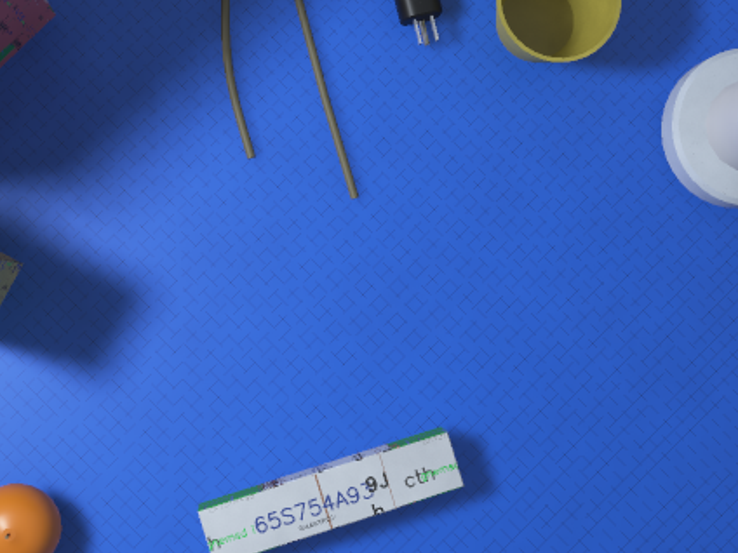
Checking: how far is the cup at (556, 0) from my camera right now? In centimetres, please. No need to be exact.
106
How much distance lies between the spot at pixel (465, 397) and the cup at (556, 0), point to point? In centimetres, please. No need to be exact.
31
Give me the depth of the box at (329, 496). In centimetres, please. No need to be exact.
100
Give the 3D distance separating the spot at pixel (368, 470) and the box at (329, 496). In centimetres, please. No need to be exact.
3
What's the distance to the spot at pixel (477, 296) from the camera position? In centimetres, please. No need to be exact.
105
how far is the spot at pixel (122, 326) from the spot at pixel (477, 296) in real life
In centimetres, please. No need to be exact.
26
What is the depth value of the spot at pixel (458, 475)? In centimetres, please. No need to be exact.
101
